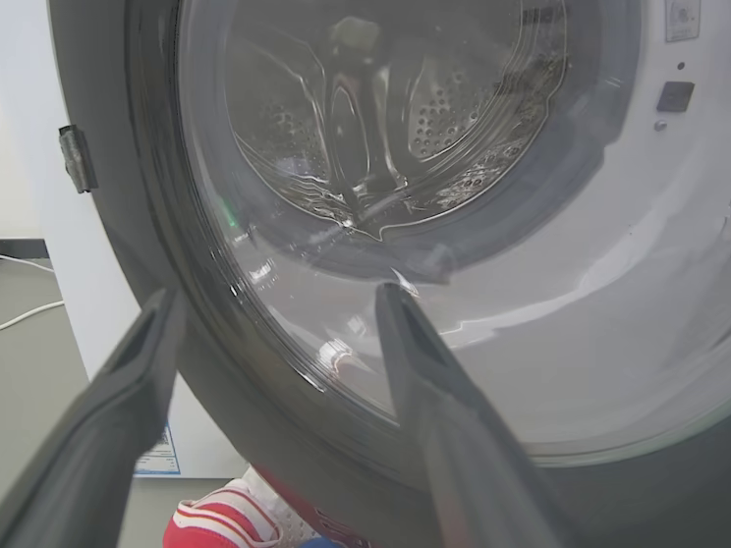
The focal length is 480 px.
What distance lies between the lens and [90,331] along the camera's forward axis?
438 mm

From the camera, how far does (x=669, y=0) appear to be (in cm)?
35.1

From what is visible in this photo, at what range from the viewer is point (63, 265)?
396 millimetres

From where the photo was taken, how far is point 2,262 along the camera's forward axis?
1.003 metres

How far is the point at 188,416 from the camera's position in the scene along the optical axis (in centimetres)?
51.0

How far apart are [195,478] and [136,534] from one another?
0.297 ft

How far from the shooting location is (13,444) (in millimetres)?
626

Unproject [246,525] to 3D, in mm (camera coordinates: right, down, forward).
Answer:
(-105, 222, 414)

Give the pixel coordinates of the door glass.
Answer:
[512, 223]

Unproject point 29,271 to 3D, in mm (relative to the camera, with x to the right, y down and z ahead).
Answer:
(-748, -5, 985)

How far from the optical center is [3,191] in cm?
93.2

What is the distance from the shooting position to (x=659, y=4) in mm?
352

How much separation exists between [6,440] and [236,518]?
464 mm
